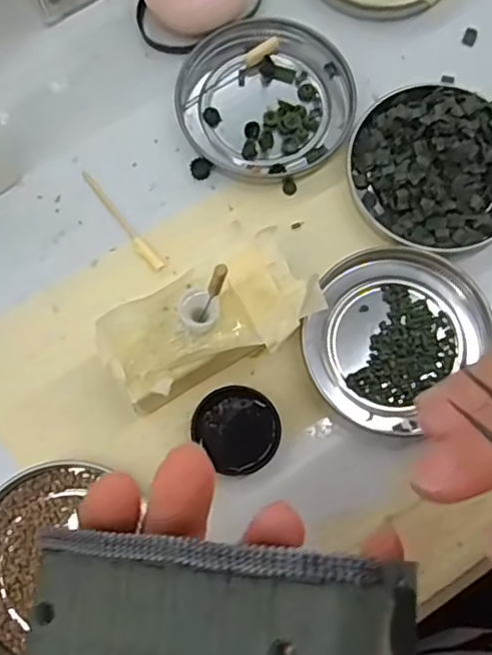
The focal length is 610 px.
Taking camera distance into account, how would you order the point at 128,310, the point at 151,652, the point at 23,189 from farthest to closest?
the point at 23,189
the point at 128,310
the point at 151,652

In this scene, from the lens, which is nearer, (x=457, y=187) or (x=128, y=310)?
(x=128, y=310)

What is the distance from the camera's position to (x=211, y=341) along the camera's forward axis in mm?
231

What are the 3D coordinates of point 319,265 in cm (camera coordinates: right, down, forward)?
(3.2, -2.6, 27.1)

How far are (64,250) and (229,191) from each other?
0.08 meters

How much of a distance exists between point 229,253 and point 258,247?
0.037 feet

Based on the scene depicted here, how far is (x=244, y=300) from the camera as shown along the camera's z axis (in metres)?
0.23

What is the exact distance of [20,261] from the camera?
0.890 ft

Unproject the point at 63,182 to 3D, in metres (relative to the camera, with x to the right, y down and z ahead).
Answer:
(-0.083, -0.066, 0.282)

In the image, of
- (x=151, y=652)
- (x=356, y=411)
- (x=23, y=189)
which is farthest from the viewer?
(x=23, y=189)

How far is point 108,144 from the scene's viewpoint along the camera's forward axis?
11.34 inches

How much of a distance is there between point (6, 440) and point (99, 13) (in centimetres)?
20.8

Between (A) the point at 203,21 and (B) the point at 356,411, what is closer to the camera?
(B) the point at 356,411

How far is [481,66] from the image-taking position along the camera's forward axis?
302 mm

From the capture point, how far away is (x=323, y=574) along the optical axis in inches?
4.94

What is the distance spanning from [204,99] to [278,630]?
0.24 meters

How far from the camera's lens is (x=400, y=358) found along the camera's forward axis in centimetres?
26.1

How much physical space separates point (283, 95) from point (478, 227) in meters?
0.11

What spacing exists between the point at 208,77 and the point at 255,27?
3.2cm

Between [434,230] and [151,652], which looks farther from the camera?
[434,230]

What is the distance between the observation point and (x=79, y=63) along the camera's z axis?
11.77 inches

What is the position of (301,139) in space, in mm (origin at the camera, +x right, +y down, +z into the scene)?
(25, -85, 288)

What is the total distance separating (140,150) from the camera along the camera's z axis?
0.29 meters
